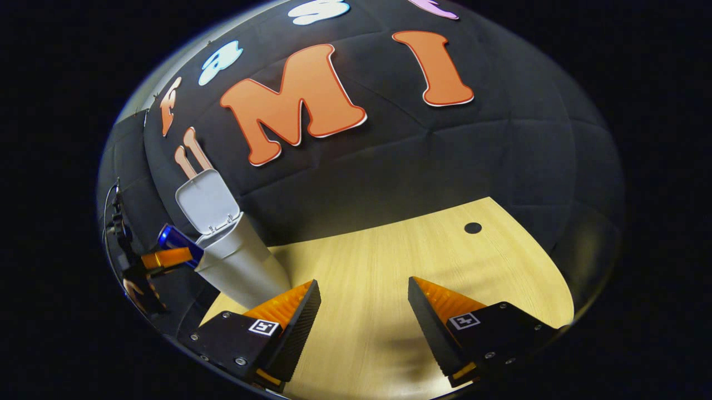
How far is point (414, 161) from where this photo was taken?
458 millimetres

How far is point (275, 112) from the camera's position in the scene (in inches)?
14.34

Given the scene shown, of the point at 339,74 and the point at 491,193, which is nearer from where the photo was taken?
the point at 339,74

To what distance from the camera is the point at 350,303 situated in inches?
14.33

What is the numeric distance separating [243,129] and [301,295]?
0.502 metres

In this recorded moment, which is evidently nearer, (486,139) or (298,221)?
(486,139)

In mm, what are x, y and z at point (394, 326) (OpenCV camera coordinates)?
(76, 275, 271)

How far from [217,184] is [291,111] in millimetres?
316

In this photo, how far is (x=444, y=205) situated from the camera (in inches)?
21.41

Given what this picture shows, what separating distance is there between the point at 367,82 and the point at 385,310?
587mm

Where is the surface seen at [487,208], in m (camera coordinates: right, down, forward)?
(0.426, 0.013, 0.468)

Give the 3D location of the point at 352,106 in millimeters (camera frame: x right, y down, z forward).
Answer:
(-10, -266, 369)

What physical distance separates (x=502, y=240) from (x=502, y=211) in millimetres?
141

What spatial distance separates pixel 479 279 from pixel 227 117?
0.796m

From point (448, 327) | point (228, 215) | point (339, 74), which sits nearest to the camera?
point (448, 327)

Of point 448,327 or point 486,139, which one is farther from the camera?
point 486,139

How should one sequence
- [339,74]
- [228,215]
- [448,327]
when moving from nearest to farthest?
[448,327], [339,74], [228,215]

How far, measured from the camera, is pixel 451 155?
1.424ft

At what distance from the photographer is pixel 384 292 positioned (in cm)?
36.5

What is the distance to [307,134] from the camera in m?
0.414

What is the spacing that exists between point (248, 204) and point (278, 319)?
60.0 cm

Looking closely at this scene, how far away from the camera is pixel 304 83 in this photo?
32.1 centimetres

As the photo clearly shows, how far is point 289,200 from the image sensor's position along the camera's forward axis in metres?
0.544
